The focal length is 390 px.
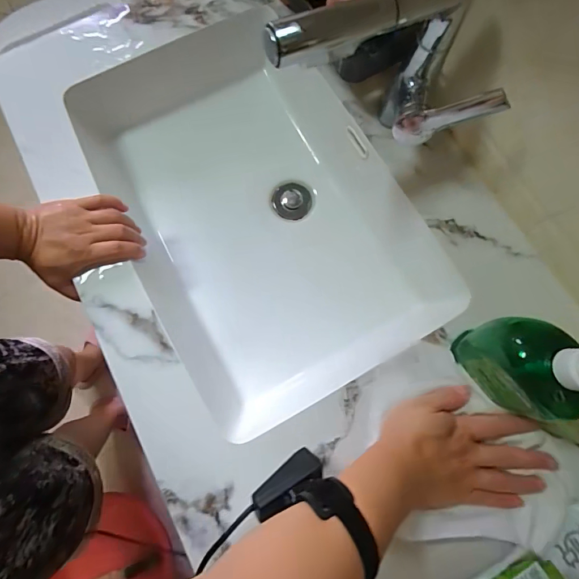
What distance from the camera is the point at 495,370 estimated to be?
14.99 inches

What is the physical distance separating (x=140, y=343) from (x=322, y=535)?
0.263m

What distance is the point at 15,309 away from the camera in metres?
1.271

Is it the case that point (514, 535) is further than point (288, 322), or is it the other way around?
point (288, 322)

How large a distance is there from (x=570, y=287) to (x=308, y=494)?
1.201 ft

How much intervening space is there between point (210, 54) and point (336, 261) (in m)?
0.358

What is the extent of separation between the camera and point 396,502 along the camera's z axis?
369mm

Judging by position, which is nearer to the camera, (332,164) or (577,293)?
(577,293)

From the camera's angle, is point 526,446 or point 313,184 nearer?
point 526,446

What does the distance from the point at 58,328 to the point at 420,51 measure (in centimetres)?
140.2

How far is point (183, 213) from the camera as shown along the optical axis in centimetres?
59.9

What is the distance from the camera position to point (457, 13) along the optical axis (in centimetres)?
33.1

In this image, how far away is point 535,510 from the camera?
0.422 meters

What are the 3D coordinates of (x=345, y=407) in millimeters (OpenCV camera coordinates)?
(58, 123, 438)

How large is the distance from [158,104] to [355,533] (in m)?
0.591

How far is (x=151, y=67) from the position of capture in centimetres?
51.8

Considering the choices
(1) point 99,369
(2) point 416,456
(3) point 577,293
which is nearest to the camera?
(2) point 416,456

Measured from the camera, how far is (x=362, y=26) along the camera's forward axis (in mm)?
293

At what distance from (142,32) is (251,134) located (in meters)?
0.209

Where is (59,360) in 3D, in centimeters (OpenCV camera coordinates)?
(-40.7, 12.1, 68.1)

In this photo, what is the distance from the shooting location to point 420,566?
42.8 centimetres

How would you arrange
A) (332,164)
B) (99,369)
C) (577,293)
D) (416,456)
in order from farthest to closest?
1. (99,369)
2. (332,164)
3. (577,293)
4. (416,456)

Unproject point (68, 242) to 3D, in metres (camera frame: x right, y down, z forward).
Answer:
(-0.252, -0.055, 0.424)
